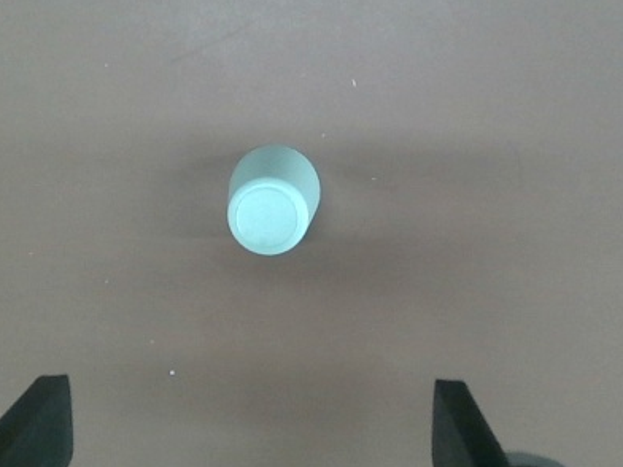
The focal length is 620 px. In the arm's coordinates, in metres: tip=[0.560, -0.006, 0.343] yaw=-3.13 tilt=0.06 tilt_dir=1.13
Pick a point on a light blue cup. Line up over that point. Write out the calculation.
Light blue cup: pixel (275, 185)
Spot straight below the gripper: (290, 193)
Offset right in the picture ≈ -0.010 m
Offset up in the picture ≈ 0.006 m
Picture right, in the arm's axes = (cos(yaw), sin(yaw)) = (cos(-3.13), sin(-3.13)) = (-1.000, -0.012)
Picture up, in the arm's axes = (-sin(yaw), cos(yaw)) = (0.012, -1.000)
Move = offset right × picture right + offset up × picture up = -0.010 × (-1.000, -0.012) + 0.006 × (0.012, -1.000) = (0.010, -0.006) m
Goal = tip + move = (0.560, -0.006) + (0.010, -0.006) = (0.570, -0.012) m
Length of the move = √(0.010² + (-0.006)²) = 0.012 m
Lined up before moving (within 0.02 m)? 0.012 < 0.02, so yes
